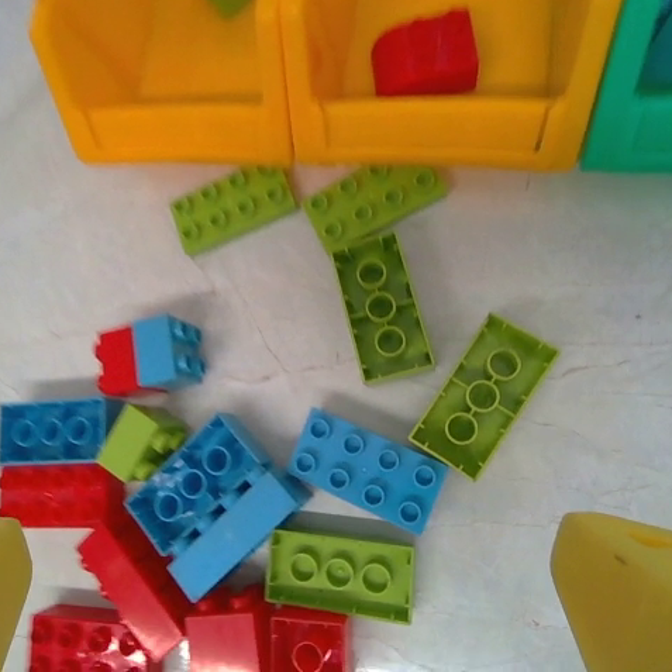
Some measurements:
In the photo, the lime brick seen at column 340, row 574 is found to the right of the gripper.
Relative to my fingers, the blue brick seen at column 368, row 468 is on my right.
The forward distance from the fingertips along the gripper's axis to the blue brick seen at column 368, row 468 is 12.0 cm.
